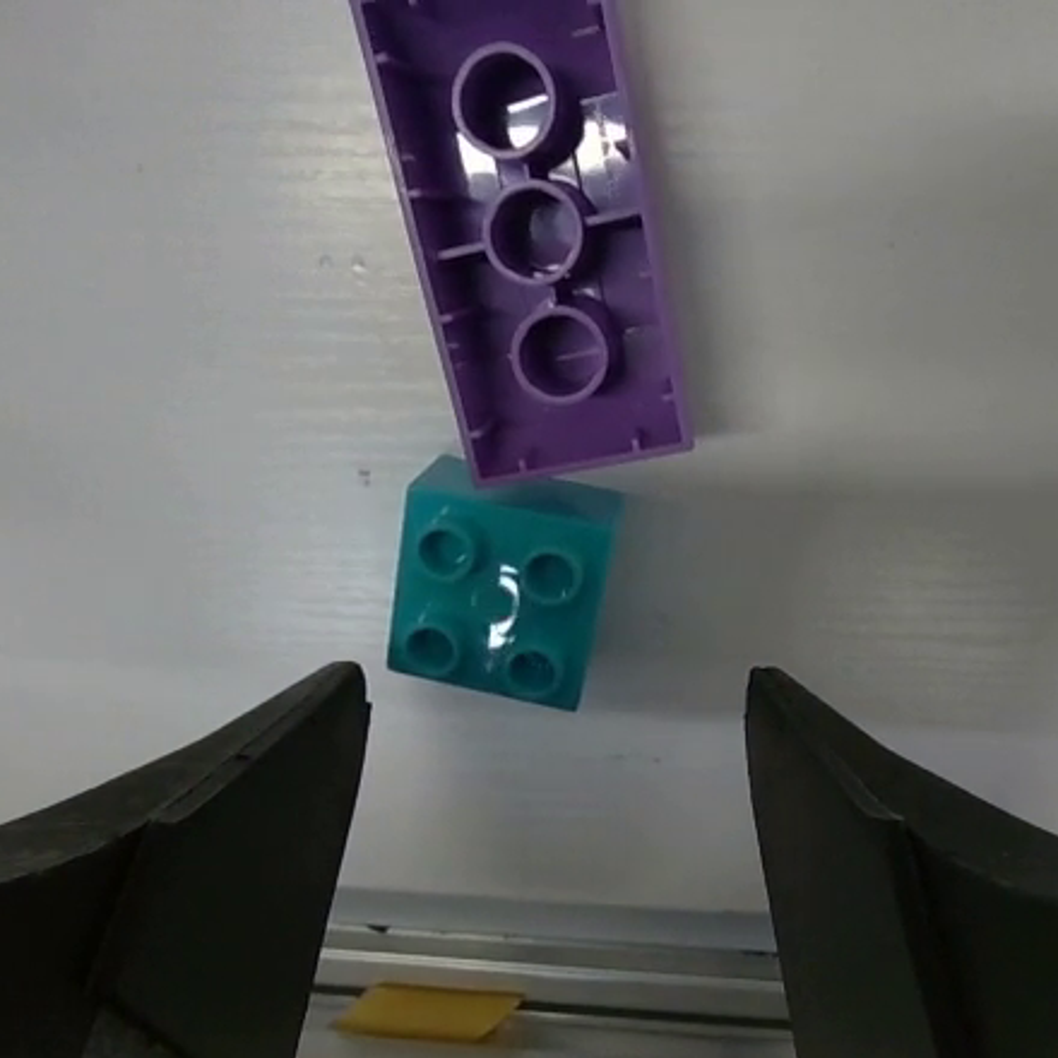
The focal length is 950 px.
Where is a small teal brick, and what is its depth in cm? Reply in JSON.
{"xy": [501, 585], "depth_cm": 14.1}
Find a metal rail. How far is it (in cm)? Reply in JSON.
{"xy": [592, 975], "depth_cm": 19.2}
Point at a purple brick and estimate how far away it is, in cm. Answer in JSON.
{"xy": [532, 241], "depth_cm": 12.7}
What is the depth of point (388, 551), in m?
0.16
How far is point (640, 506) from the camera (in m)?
0.15
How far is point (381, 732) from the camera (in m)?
0.18
